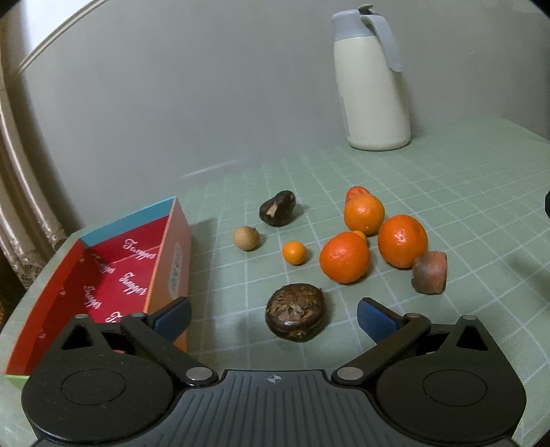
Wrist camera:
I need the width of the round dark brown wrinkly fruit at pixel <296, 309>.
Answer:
4.1 centimeters.
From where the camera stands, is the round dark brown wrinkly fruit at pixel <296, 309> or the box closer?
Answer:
The round dark brown wrinkly fruit.
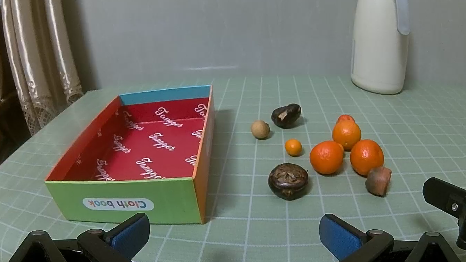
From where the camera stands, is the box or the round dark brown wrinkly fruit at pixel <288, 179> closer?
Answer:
The round dark brown wrinkly fruit.
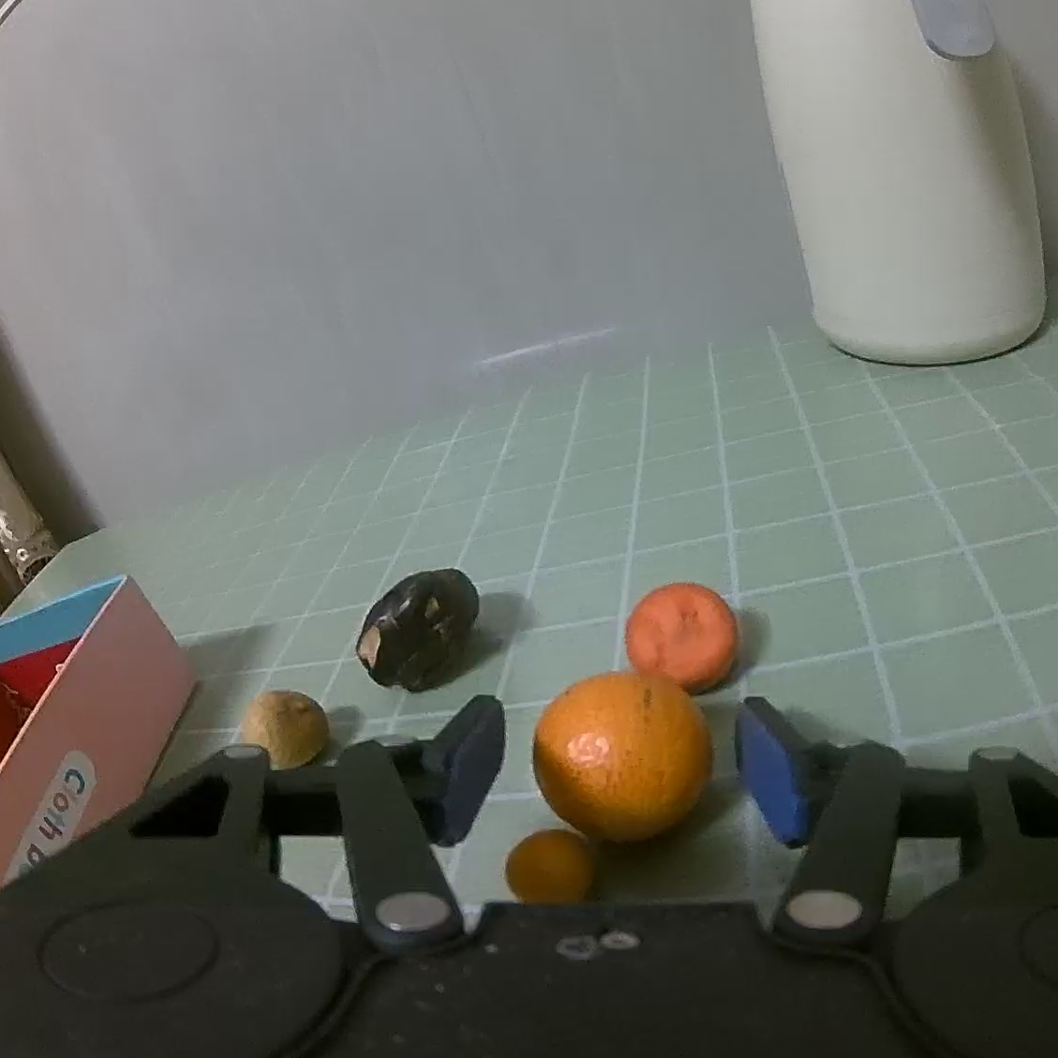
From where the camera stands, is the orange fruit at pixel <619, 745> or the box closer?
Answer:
The orange fruit.
